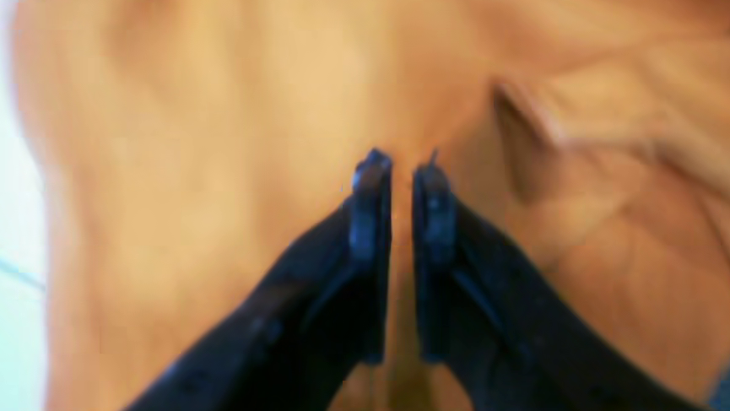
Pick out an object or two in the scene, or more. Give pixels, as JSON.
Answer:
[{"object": "t-shirt", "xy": [196, 132]}]

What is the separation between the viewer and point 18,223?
14.0cm

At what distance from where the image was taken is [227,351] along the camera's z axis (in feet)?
0.215

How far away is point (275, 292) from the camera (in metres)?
0.077

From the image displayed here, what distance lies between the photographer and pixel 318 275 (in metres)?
0.080

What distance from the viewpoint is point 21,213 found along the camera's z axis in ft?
0.456

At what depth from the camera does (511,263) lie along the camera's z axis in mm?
78
